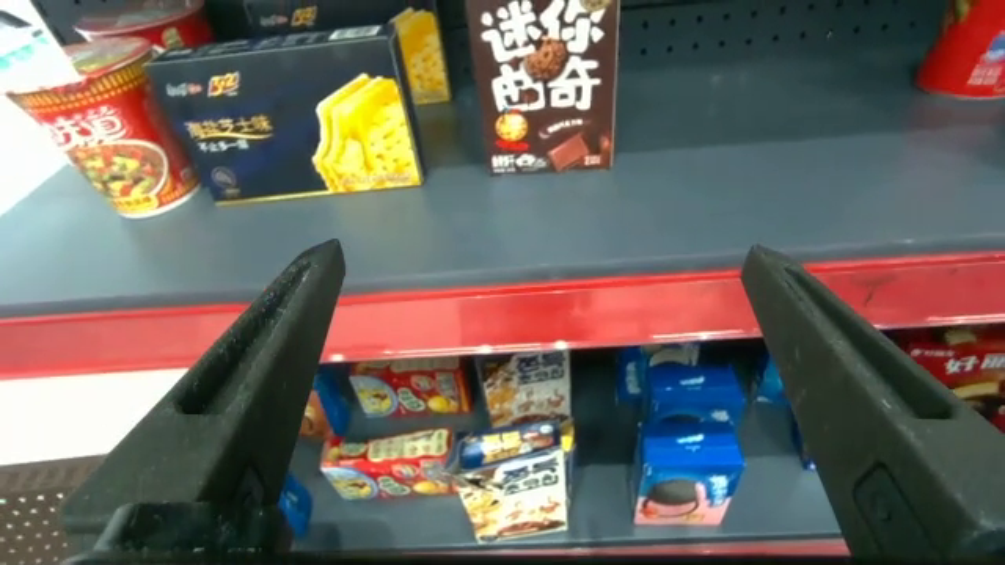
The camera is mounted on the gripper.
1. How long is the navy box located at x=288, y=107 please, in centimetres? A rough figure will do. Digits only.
16
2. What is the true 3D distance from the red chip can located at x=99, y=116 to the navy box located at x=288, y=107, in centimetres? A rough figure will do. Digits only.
12
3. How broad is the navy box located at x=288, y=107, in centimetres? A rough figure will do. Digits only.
11
